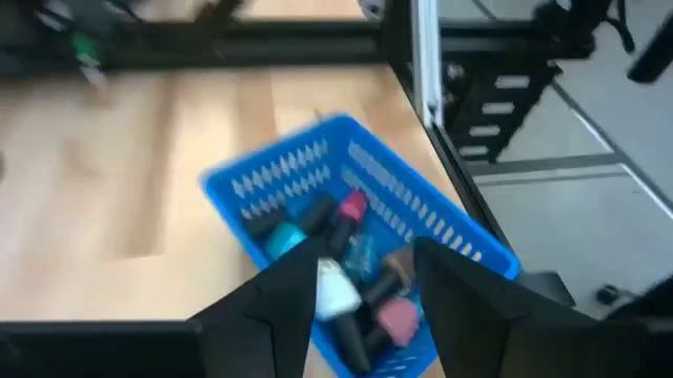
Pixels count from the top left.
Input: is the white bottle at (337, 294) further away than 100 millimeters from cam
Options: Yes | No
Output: Yes
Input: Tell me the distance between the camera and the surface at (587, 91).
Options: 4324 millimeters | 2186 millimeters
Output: 2186 millimeters
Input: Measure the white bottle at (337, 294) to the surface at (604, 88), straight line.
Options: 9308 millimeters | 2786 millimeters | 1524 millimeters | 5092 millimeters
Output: 2786 millimeters
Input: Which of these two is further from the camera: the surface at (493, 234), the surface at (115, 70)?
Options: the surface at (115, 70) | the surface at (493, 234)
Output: the surface at (115, 70)
